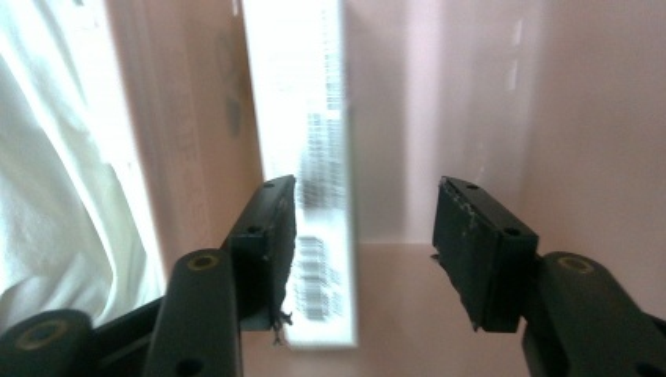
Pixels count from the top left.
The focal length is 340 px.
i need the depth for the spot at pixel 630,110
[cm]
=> 18.1
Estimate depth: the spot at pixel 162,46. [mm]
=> 97
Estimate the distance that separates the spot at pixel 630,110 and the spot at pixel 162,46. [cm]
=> 22.4
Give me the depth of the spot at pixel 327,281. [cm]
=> 13.7
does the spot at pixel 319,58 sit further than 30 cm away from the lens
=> Nope.
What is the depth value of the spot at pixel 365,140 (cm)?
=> 20.4
